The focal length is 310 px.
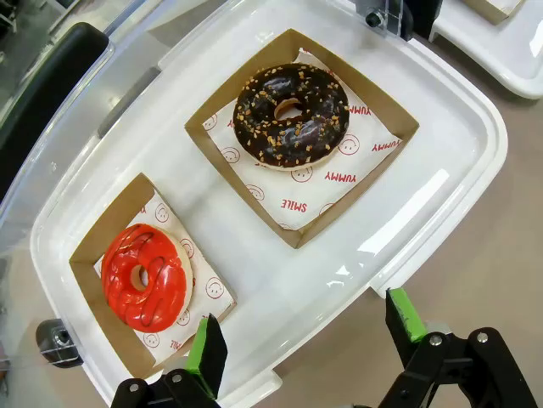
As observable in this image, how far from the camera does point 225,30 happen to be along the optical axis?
289 mm

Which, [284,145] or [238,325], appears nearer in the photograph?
[284,145]

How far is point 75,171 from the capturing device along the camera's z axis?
0.987ft

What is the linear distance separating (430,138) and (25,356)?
576 millimetres

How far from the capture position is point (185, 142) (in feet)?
0.91

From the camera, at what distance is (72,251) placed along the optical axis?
0.29m

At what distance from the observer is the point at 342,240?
233 millimetres

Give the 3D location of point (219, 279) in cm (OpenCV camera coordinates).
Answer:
(-4.2, 5.9, 24.7)

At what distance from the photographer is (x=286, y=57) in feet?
0.82

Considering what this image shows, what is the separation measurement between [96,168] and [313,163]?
23.7 centimetres

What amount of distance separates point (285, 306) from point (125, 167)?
0.21 meters

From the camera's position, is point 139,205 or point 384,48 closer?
point 384,48

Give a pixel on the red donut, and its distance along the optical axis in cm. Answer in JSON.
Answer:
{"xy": [145, 275], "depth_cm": 25.5}

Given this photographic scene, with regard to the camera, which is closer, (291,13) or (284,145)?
(284,145)

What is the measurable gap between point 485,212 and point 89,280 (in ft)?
1.22

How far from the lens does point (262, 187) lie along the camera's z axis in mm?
252

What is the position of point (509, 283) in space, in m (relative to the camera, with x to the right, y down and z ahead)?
(0.207, 0.065, 0.203)

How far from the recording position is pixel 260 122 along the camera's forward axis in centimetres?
22.6
